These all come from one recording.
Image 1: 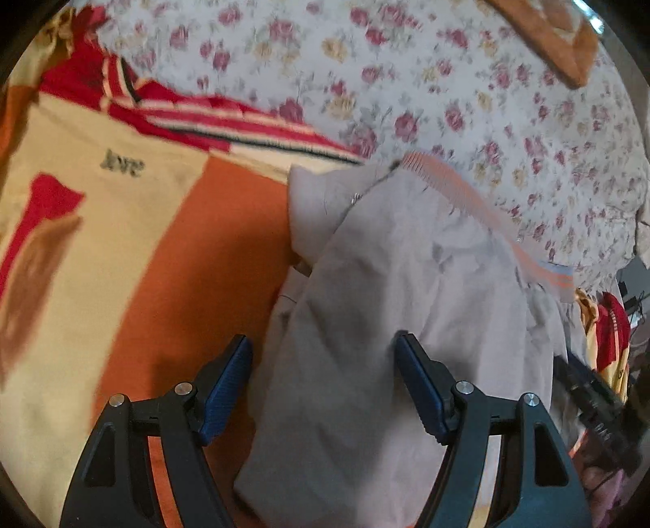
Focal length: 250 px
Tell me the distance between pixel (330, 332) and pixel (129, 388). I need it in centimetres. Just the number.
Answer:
10.1
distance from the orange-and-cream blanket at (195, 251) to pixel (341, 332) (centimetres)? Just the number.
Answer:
9.8
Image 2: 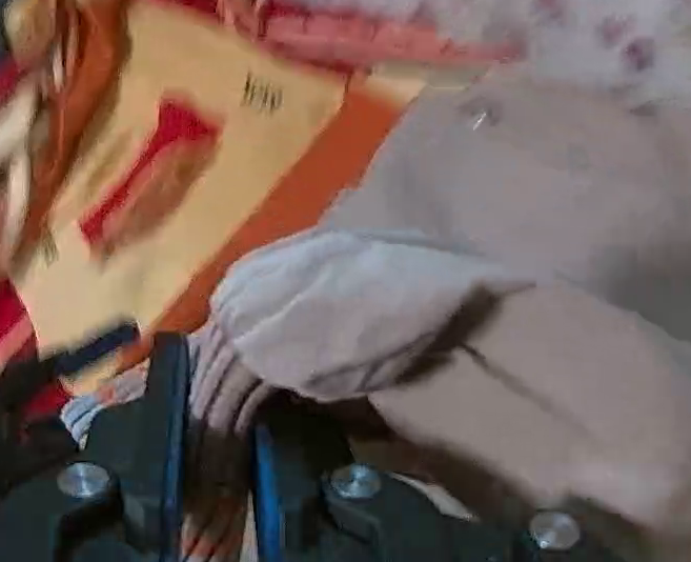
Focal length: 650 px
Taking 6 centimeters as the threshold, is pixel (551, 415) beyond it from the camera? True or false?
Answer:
true
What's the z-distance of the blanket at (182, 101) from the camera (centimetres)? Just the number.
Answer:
56.2
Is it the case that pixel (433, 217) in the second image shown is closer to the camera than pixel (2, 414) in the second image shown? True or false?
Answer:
false
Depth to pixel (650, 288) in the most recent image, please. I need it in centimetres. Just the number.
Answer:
29.9
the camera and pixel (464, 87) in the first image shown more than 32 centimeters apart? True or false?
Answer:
false
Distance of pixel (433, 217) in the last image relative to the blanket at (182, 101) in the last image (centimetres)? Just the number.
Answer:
30.1
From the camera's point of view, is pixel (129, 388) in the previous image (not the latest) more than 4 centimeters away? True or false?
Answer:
true
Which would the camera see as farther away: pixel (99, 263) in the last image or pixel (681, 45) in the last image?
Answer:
pixel (99, 263) in the last image
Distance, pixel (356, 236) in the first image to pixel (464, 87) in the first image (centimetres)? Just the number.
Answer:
23.5
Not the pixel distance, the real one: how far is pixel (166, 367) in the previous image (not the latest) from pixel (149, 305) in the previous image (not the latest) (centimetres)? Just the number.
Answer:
3.4
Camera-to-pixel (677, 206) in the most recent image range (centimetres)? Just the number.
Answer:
30.8
